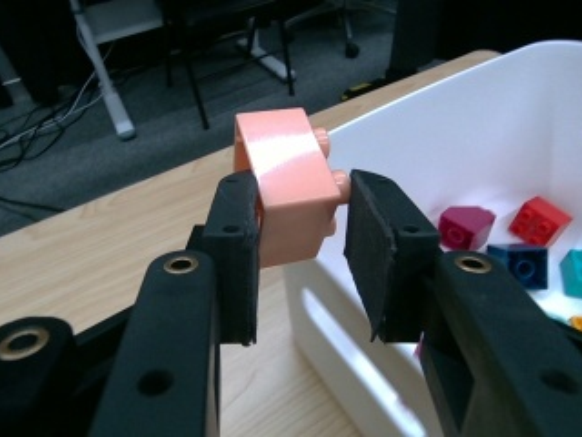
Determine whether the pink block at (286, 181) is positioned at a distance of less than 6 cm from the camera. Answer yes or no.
No.

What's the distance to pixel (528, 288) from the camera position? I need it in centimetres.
About 29.4 cm.

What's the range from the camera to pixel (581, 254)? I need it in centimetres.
About 29.8 cm.

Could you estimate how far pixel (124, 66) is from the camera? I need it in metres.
About 2.020 m.

